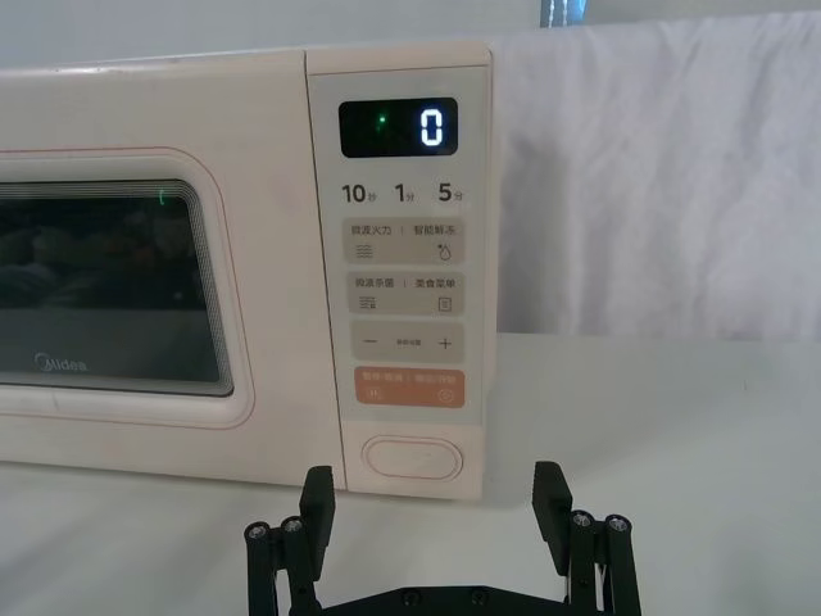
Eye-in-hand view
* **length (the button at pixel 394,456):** 5.7 cm
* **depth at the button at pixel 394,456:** 29.0 cm
